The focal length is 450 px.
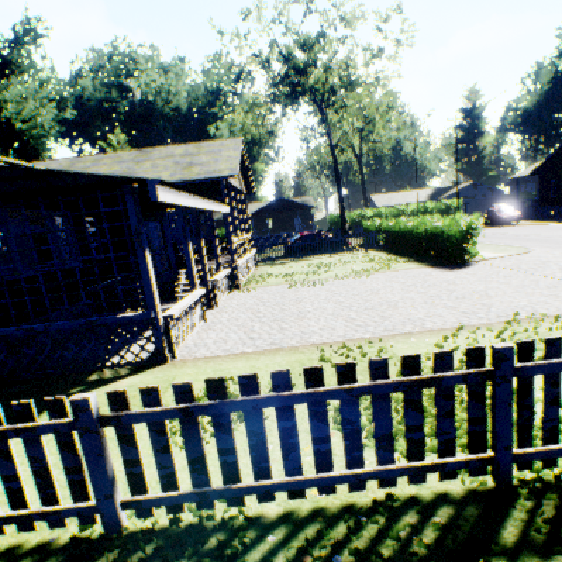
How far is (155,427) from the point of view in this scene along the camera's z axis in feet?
12.4

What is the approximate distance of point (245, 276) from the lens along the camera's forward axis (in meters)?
22.7

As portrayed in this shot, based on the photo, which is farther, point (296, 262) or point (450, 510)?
point (296, 262)

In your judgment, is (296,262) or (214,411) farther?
(296,262)

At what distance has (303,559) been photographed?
3.16m

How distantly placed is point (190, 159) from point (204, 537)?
18920 millimetres

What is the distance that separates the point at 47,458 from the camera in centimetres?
382

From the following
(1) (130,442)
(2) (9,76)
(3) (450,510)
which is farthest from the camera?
(2) (9,76)

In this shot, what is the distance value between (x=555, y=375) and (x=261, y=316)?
9.74 metres

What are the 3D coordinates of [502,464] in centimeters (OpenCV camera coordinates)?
(194, 161, 368)

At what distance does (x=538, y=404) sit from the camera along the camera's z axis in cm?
518

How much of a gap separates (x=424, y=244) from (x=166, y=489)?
21.7 m

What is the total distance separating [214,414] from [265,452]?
0.56 meters

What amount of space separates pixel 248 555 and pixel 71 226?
1227cm

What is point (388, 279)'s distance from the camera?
1703 centimetres

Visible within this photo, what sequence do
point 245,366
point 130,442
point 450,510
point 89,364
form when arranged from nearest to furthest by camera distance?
point 450,510, point 130,442, point 245,366, point 89,364

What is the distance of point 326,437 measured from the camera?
12.4 feet

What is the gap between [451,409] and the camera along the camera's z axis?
372 cm

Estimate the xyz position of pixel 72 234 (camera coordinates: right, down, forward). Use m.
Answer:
(-5.95, -1.23, 13.60)

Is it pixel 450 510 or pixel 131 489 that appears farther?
pixel 131 489

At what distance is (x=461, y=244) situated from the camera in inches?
738

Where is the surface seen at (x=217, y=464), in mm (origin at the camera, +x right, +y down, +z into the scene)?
(-699, 2042, 4805)

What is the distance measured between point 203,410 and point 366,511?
1.65 meters
